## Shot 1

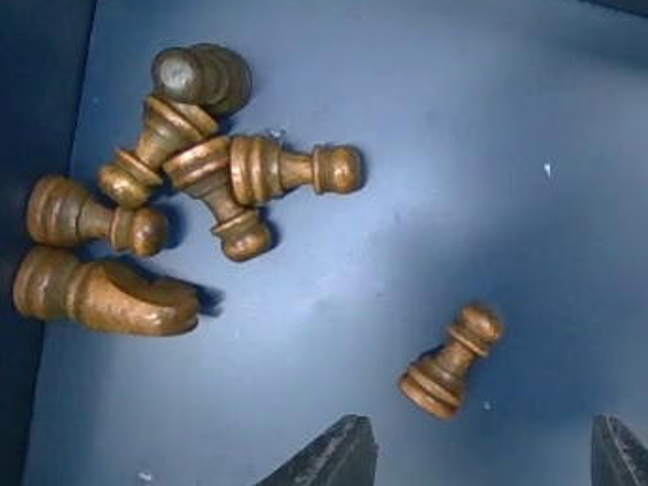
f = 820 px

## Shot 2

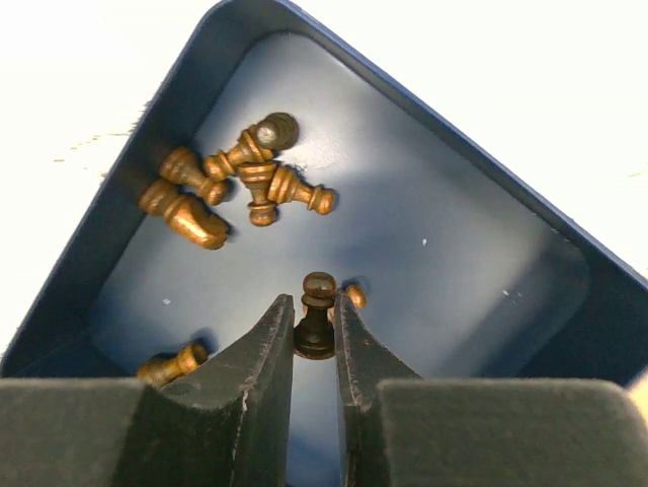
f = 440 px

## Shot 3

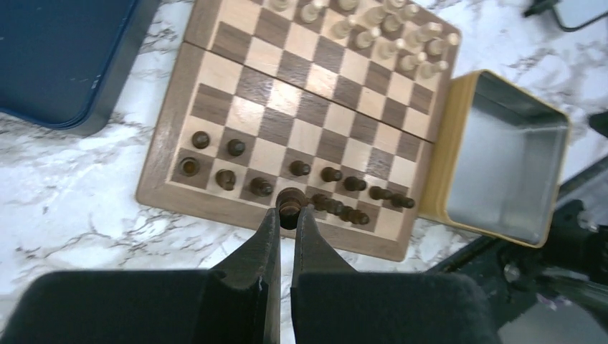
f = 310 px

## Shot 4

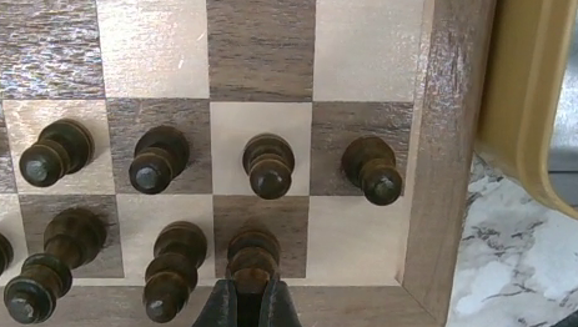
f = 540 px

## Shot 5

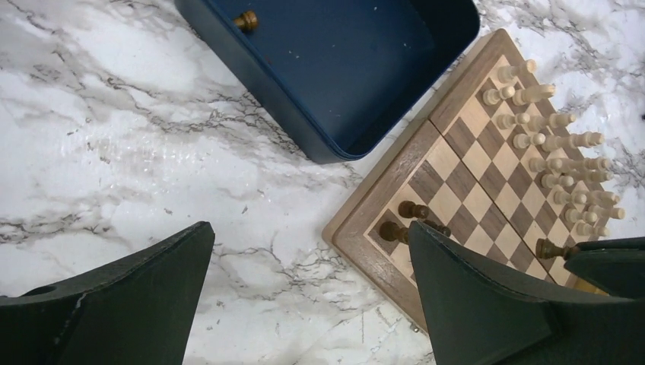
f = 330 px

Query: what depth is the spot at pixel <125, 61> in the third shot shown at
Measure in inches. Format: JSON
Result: {"estimate_in": 9.8}
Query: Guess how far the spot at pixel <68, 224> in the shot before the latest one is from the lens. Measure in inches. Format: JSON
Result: {"estimate_in": 6.4}
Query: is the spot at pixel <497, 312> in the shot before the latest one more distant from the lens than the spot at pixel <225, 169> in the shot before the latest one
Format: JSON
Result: {"estimate": true}
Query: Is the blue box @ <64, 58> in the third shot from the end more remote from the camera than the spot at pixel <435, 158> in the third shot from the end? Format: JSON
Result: {"estimate": false}
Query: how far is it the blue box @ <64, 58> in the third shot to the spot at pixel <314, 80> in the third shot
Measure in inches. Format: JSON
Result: {"estimate_in": 8.5}
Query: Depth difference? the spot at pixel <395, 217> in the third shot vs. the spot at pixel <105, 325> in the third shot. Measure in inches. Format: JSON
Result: {"estimate_in": 12.7}
